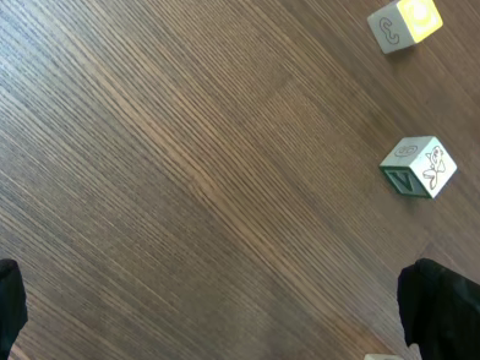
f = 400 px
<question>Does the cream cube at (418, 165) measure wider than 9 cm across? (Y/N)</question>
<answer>N</answer>
